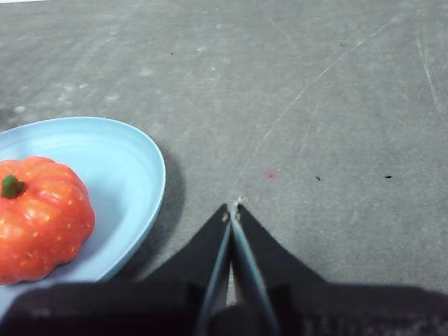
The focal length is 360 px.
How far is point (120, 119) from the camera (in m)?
0.370
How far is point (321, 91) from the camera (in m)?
0.379
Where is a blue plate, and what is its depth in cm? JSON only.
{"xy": [135, 160], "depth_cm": 30.2}
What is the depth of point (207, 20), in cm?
57.6
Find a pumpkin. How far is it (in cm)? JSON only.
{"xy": [27, 219], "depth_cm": 20.0}
